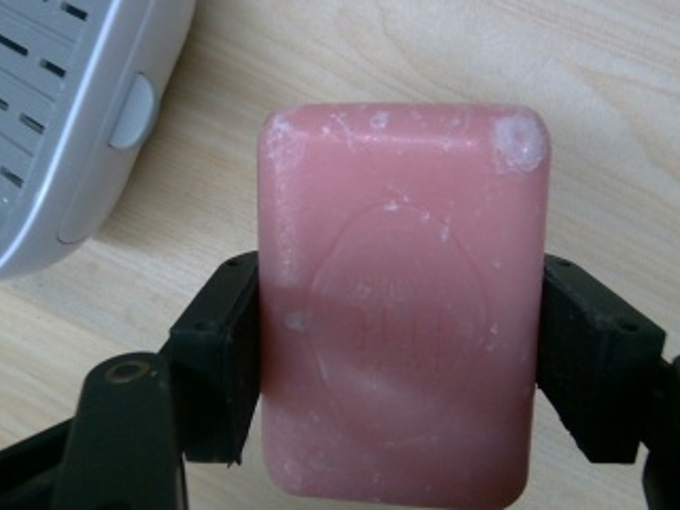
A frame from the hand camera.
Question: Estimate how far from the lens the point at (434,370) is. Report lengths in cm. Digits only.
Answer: 8.0

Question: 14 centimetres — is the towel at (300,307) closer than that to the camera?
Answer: Towel not found.

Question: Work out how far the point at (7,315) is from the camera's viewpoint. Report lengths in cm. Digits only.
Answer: 18.1

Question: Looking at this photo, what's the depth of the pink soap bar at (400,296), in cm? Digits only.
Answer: 7.9

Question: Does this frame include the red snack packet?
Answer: No.

